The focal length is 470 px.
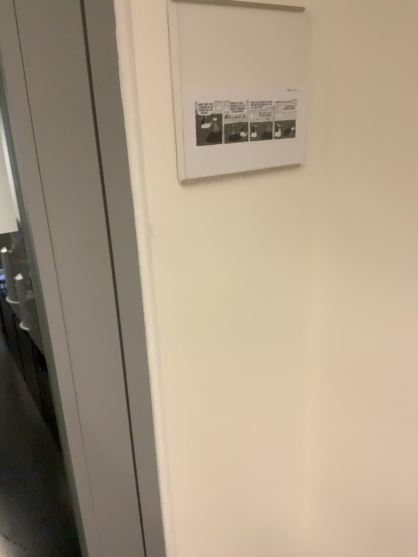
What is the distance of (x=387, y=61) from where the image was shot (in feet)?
1.96

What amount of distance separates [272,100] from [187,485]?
2.06 feet

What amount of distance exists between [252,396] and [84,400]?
30 cm

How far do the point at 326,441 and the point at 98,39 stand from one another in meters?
0.75

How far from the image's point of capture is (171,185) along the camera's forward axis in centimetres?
61

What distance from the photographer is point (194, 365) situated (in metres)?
0.72

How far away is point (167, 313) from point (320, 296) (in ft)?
0.93

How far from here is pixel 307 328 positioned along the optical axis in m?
0.84

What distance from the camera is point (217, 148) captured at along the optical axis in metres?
0.63

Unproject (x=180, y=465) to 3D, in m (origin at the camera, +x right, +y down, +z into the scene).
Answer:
(-0.04, 0.32, 0.76)

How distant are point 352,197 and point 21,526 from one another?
1.91 m

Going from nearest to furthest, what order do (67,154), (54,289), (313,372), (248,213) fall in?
(67,154) → (54,289) → (248,213) → (313,372)

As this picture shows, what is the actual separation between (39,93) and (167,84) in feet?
0.49

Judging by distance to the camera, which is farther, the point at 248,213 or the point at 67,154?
the point at 248,213

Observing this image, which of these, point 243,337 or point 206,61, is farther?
point 243,337

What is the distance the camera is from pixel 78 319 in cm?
62

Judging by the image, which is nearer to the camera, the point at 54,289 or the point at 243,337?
the point at 54,289

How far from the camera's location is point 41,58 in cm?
50

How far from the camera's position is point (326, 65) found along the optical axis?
680 mm

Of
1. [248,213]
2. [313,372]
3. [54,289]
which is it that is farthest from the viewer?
[313,372]

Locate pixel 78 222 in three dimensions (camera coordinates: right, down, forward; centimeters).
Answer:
(-16, -6, 58)

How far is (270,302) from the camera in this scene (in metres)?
0.77

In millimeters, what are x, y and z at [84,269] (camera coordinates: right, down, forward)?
(-158, -3, 600)
